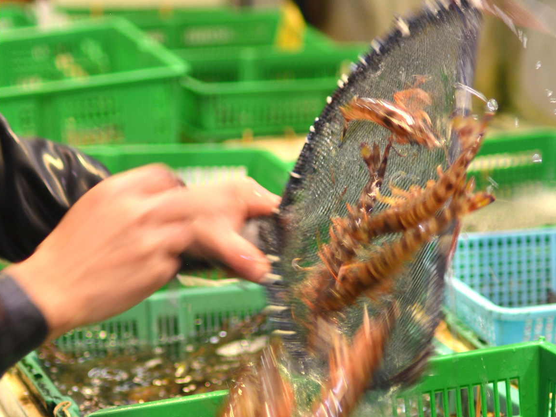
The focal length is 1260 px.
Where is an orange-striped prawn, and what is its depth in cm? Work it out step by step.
Location: (392, 255)
Edge pixels: (316, 309), (485, 192)
Apparent size = √((485 − 316)² + (309 − 192)²) = 206 px
Actual size ≈ 16.0 cm
Distance from the camera = focal length × actual size / apparent size = 1260 × 16.0 / 206 = 97.9 cm
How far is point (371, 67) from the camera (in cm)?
108.5
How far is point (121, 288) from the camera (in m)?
0.87
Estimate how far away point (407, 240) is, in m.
0.96
